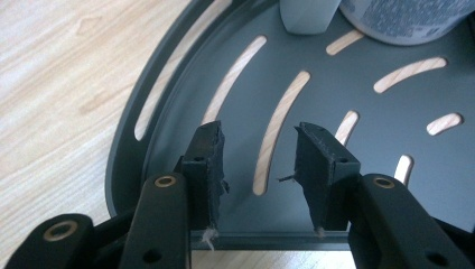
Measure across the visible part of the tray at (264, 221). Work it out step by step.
Real size ≈ 13.8 cm
Opposite edges: (290, 35), (290, 248)
Apparent size = 248 - 35 = 213 px
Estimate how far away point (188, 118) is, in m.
0.156
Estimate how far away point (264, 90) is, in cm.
16.1
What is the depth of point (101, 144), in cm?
15.3
